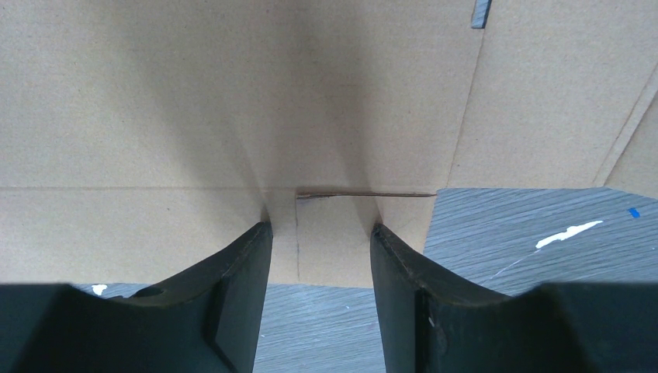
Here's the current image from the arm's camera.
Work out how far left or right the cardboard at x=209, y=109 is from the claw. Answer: 36 mm to the left
